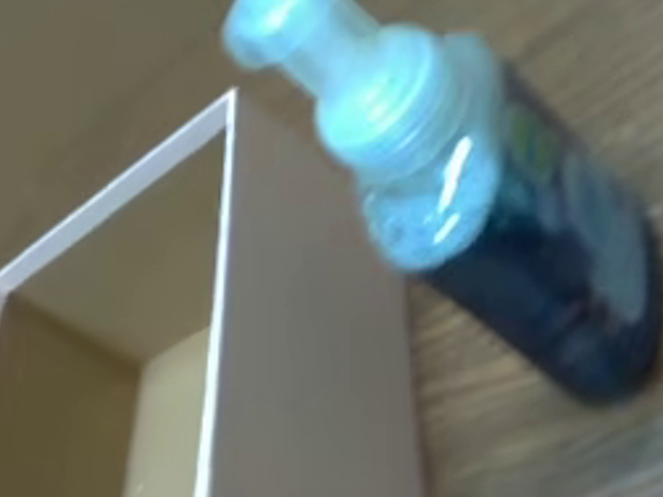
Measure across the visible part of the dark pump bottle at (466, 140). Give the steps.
Real span ~ 6.4 cm
Endpoints: (368, 229), (528, 84)
Span in the image = sqrt((528 - 368)**2 + (229 - 84)**2) = 216 px
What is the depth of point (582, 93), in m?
0.353
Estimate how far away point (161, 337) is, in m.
0.469
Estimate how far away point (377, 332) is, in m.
0.333
